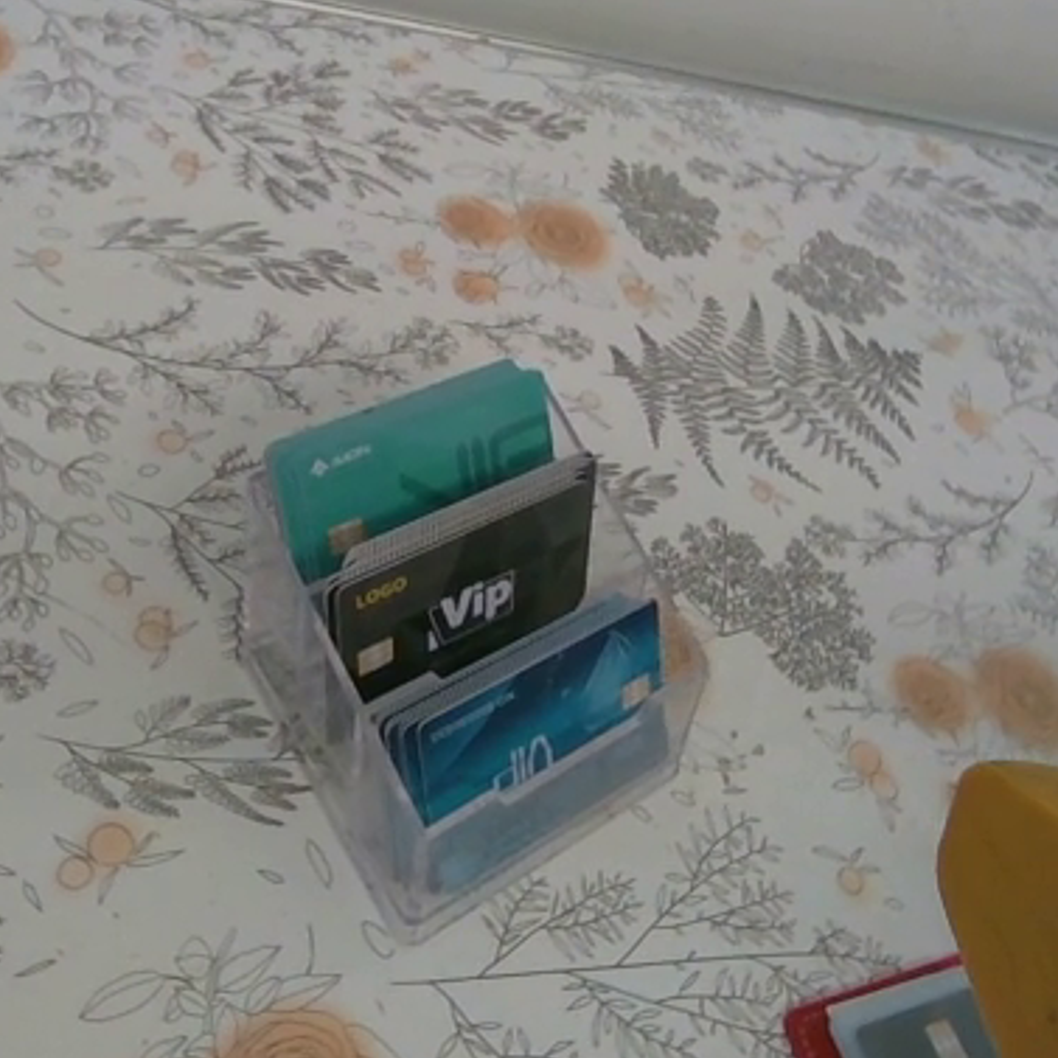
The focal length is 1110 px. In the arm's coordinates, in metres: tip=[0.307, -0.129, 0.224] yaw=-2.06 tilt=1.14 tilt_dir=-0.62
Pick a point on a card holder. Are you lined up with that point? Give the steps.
Card holder: pixel (430, 874)
Spot straight below the gripper: below the picture
Gap right in the picture ≈ 0.056 m
Gap up in the picture ≈ 0.052 m
Picture right, in the arm's axes = (cos(yaw), sin(yaw)) = (cos(-2.06), sin(-2.06)) = (-0.470, -0.883)
Picture up, in the arm's axes = (-sin(yaw), cos(yaw)) = (0.883, -0.470)
Move = gap right × picture right + gap up × picture up = 0.056 × (-0.470, -0.883) + 0.052 × (0.883, -0.470) = (0.020, -0.074) m
New position = tip + move = (0.307, -0.129) + (0.020, -0.074) = (0.327, -0.203) m
Length of the move = √(0.020² + (-0.074)²) = 0.077 m
Lined up (within 0.02 m)? 0.077 ≥ 0.02, so no
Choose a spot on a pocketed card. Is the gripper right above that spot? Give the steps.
Pocketed card: pixel (360, 475)
Spot straight below the gripper: below the picture
Gap right in the picture ≈ 0.028 m
Gap up in the picture ≈ 0.144 m
Picture right, in the arm's axes = (cos(yaw), sin(yaw)) = (cos(-2.06), sin(-2.06)) = (-0.470, -0.883)
Picture up, in the arm's axes = (-sin(yaw), cos(yaw)) = (0.883, -0.470)
Move = gap right × picture right + gap up × picture up = 0.028 × (-0.470, -0.883) + 0.144 × (0.883, -0.470) = (0.114, -0.092) m
New position = tip + move = (0.307, -0.129) + (0.114, -0.092) = (0.421, -0.221) m
Length of the move = √(0.114² + (-0.092)²) = 0.146 m
Lined up (within 0.02 m)? 0.146 ≥ 0.02, so no
